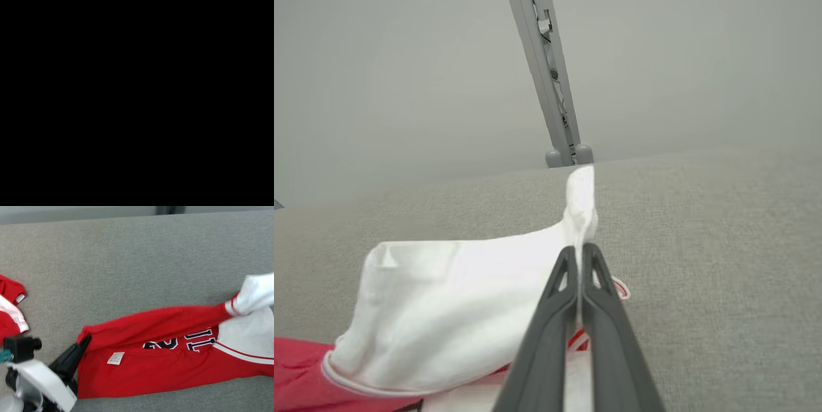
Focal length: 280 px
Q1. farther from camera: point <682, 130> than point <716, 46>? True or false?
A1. True

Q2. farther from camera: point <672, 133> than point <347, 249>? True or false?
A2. True

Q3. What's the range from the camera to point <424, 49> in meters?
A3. 0.592 meters

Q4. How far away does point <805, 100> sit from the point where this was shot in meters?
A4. 0.488 meters

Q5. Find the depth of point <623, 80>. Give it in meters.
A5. 0.555 meters

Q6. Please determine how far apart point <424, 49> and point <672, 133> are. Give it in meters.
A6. 0.530 meters

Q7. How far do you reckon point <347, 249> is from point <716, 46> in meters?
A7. 0.651 meters

